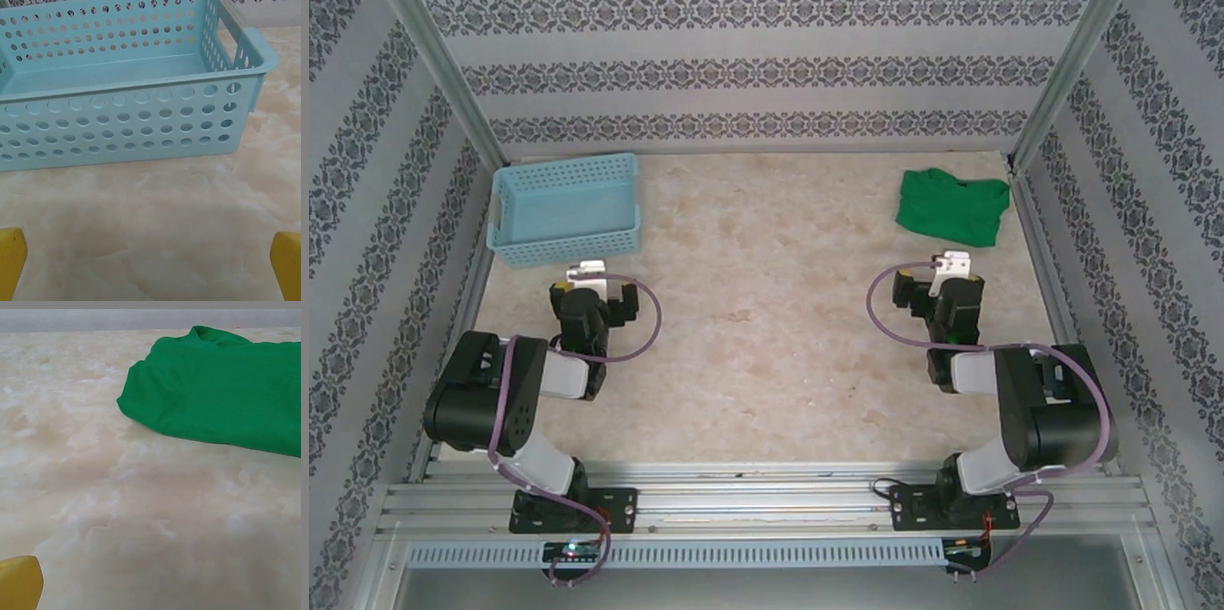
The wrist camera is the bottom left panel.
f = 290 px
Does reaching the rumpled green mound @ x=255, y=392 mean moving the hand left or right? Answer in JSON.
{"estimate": "right"}
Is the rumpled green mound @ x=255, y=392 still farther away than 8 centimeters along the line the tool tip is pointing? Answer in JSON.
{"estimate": true}
